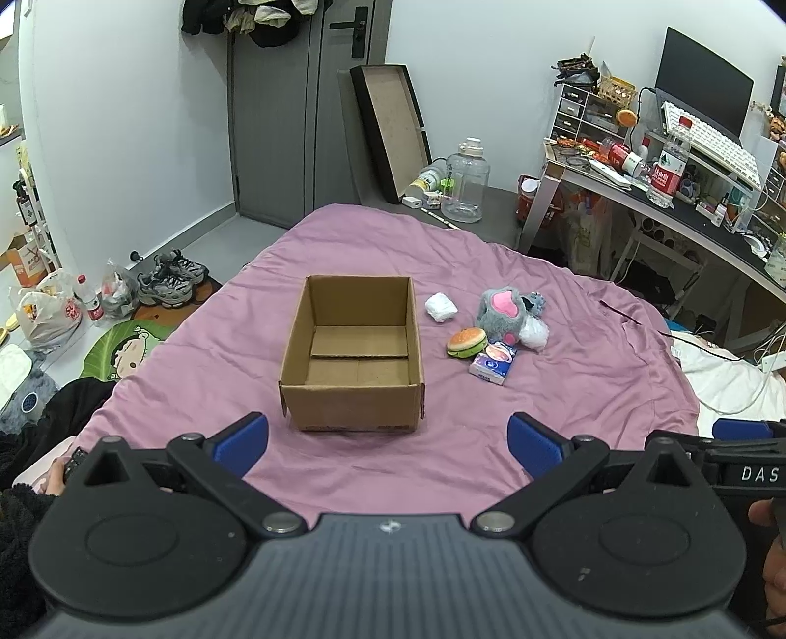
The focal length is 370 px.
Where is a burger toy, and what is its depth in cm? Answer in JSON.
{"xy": [467, 342], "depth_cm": 51.2}
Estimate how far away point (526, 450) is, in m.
0.117
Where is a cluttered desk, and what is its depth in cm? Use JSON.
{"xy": [688, 197], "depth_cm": 75.2}
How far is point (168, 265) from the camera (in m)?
1.191
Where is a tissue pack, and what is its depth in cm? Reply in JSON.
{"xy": [494, 363], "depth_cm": 49.6}
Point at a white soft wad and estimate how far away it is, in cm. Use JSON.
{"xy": [441, 307], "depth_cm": 58.4}
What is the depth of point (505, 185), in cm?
116.4
